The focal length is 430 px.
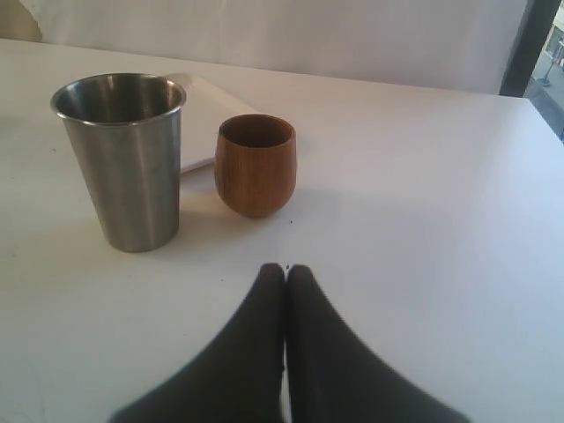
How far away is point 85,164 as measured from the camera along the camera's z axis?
29.2cm

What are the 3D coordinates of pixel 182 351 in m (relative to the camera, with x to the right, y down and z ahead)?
(-0.063, 0.102, 0.281)

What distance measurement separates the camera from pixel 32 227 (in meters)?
0.372

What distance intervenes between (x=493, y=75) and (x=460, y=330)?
510mm

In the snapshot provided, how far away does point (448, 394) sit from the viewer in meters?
0.268

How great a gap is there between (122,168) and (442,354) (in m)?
0.246

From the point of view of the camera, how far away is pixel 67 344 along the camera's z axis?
281mm

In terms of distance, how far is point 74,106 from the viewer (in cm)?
30.8

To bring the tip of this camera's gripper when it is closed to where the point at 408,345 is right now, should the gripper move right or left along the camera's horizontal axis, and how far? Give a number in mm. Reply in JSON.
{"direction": "right", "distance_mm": 84}

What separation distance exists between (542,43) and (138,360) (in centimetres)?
69.3

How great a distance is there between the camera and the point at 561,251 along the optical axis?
15.23 inches

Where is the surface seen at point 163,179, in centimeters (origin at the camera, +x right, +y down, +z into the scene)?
(-8.6, -1.0, 31.9)

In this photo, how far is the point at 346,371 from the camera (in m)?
0.070

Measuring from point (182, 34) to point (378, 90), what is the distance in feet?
1.090

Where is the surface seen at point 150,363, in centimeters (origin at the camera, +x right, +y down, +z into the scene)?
(-8.1, 10.6, 27.3)

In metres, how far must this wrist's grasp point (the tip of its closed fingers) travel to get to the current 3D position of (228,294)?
0.210

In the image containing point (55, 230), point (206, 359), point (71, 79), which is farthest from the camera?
point (71, 79)

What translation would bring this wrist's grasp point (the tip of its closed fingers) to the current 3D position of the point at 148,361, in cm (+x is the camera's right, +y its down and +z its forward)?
(-8.4, 7.2, 15.4)

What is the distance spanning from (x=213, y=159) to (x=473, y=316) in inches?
11.54

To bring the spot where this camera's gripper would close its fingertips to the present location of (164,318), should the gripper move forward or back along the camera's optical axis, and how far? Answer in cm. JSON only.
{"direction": "forward", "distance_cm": 18.1}

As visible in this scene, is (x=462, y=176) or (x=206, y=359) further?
(x=462, y=176)

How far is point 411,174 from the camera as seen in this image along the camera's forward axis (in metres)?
0.482

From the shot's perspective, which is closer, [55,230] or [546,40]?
[55,230]

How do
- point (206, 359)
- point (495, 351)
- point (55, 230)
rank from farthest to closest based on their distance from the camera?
point (55, 230) > point (495, 351) > point (206, 359)

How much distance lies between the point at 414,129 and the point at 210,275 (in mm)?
363

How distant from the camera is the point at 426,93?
0.686 meters
